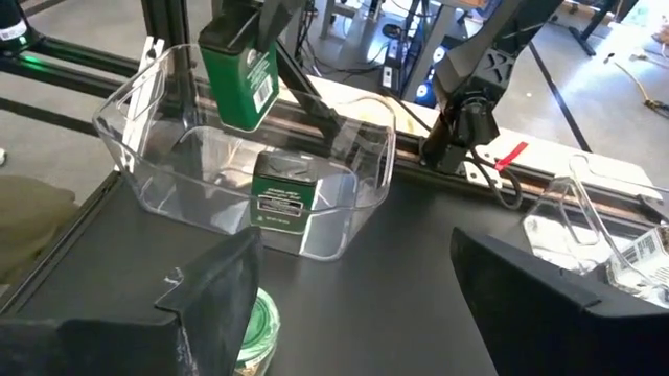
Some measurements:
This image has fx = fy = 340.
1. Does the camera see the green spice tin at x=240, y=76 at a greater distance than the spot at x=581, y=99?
No.
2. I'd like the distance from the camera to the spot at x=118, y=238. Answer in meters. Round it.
0.32 meters.
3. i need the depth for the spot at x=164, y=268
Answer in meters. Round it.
0.31 meters.
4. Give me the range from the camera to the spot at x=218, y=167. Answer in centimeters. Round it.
41 centimeters.
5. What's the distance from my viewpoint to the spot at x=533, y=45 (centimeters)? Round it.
341 centimeters.
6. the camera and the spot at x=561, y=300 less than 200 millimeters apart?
Yes.
